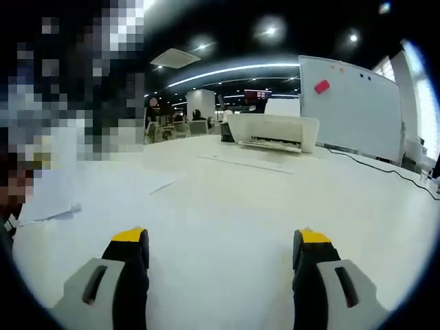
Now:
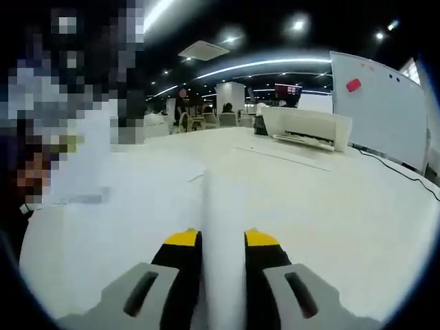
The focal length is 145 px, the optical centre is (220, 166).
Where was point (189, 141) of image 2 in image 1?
[156, 152]
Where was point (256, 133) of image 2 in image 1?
[222, 140]
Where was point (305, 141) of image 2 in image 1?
[272, 146]
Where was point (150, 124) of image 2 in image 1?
[121, 135]
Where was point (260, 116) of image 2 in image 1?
[226, 123]
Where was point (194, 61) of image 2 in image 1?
[165, 69]
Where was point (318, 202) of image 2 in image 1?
[277, 206]
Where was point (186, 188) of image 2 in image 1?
[148, 201]
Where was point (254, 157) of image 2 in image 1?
[216, 166]
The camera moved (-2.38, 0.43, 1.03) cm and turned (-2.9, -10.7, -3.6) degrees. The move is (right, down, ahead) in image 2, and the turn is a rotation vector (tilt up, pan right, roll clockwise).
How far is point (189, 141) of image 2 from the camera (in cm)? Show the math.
In image 1: (156, 152)
Lens distortion: too large to triangulate
Depth by eye ≈ 55.7 cm
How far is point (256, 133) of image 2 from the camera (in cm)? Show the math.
In image 1: (222, 140)
Lens distortion: small
With the camera's turn undone = (222, 140) rotated by (2.9, 10.7, 3.6) degrees = (252, 133)
Shift in x = 252 − 256 = -4 px, too small to triangulate
Depth by eye ≈ 74.0 cm
